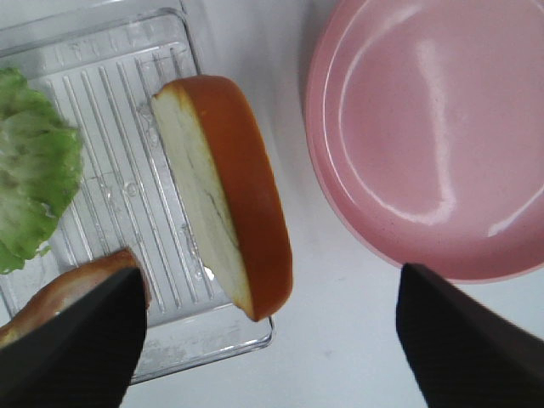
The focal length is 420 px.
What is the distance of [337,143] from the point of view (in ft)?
0.852

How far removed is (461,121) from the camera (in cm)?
26.9

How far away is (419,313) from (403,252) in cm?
16.7

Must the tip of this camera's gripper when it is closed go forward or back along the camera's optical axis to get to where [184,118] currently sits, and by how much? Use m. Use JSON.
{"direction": "forward", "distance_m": 0.037}

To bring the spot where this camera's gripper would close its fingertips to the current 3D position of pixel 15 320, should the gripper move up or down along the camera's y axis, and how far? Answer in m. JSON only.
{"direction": "down", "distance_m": 0.039}

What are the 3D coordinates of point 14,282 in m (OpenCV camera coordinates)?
(-0.161, 0.061, 0.266)

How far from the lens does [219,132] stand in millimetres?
135

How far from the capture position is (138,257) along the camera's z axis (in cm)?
27.2

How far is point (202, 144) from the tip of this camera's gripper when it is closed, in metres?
0.054

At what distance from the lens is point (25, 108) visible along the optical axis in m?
0.237

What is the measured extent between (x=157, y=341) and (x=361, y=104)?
0.670 ft

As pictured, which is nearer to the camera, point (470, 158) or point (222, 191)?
point (222, 191)

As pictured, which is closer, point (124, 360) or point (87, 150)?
point (124, 360)

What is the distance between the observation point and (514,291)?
0.295 metres

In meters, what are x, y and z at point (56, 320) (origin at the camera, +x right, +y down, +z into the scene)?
(-0.044, 0.028, 0.088)

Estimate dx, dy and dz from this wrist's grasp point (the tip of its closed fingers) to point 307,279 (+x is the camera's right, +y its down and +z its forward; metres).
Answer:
(0.025, 0.032, 0.162)

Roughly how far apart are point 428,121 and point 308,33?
9.4 centimetres

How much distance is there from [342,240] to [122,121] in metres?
0.160

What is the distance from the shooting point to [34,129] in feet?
0.790

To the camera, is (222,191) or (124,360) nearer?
(124,360)

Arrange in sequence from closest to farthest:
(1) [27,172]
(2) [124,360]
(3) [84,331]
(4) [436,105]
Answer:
(3) [84,331], (2) [124,360], (1) [27,172], (4) [436,105]

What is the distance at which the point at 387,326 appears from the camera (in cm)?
29.2

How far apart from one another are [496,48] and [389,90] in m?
0.072

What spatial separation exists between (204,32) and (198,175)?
12.4cm

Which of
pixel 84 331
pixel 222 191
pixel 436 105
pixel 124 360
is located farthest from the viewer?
pixel 436 105

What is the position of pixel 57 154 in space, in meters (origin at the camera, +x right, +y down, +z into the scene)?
(-0.125, -0.018, 0.248)

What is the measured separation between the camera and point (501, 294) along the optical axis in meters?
0.295
